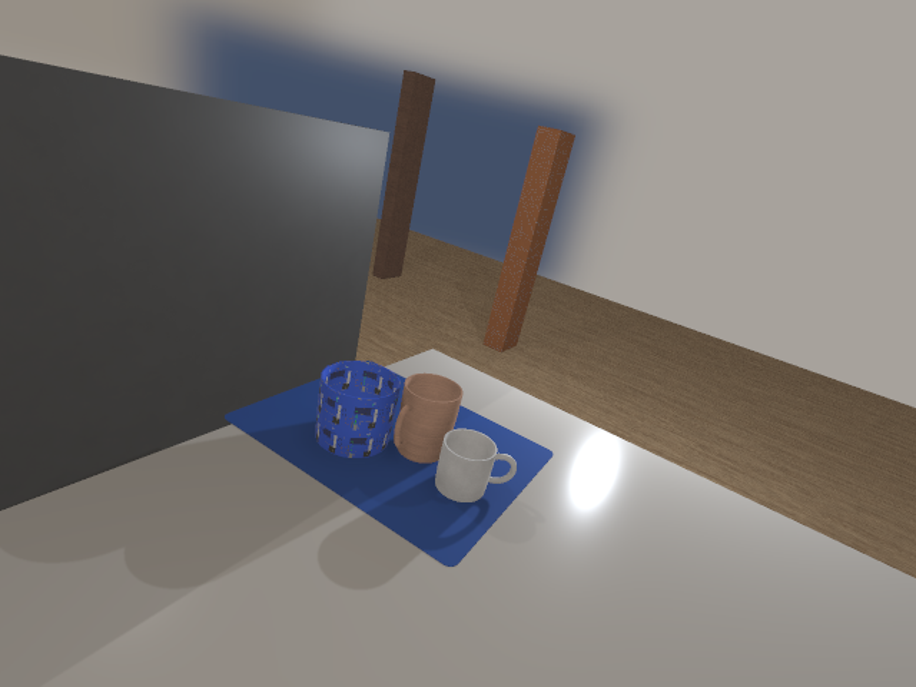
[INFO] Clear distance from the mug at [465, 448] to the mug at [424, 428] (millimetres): 16
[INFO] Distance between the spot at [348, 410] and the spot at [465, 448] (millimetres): 205
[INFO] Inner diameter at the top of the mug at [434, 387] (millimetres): 93
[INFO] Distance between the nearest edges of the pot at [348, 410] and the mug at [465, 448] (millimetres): 100
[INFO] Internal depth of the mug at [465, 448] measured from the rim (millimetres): 78
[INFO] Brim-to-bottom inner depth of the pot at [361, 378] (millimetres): 111
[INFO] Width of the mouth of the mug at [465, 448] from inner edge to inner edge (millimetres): 80
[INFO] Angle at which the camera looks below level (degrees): 22
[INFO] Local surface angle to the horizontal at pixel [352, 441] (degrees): 88
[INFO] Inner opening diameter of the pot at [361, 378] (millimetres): 127
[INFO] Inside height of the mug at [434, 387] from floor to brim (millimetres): 121
